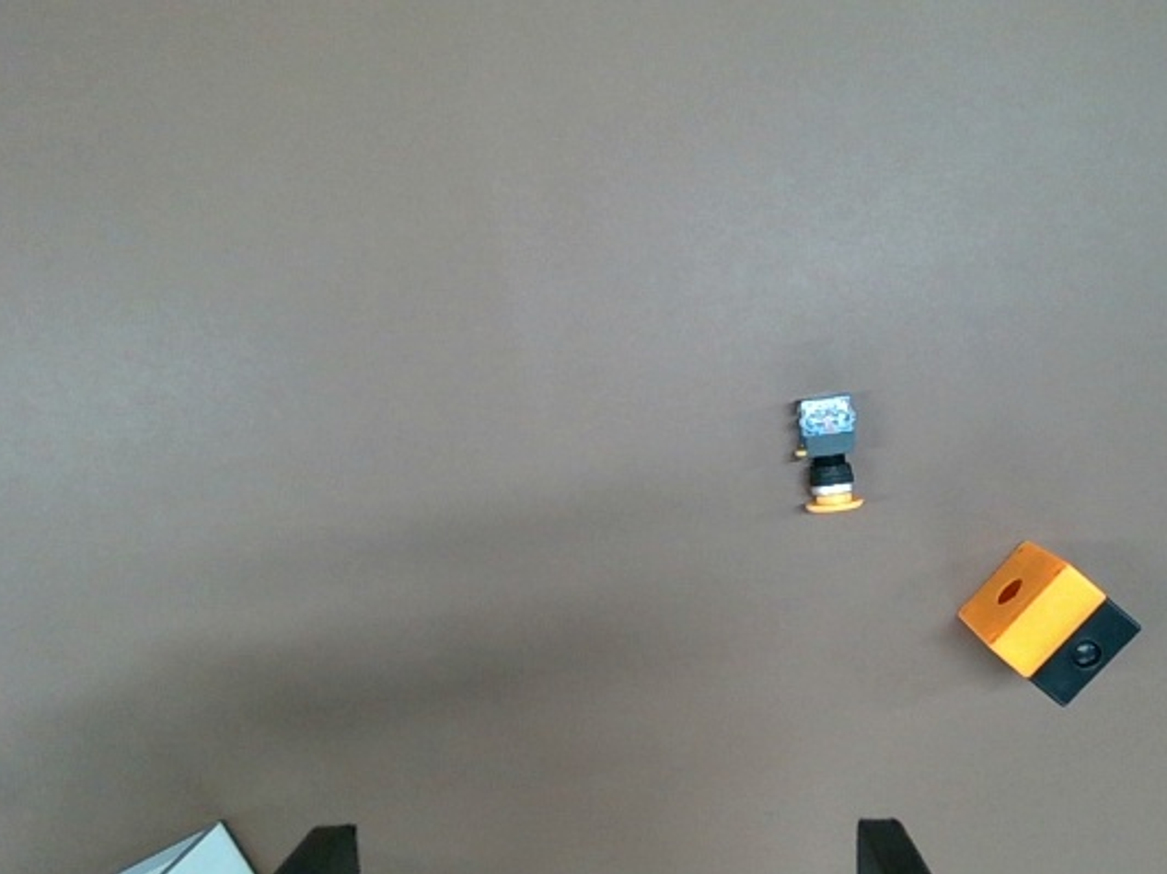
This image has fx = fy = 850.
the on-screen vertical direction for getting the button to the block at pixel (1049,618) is down
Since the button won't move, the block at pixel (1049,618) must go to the left in the image to meet it.
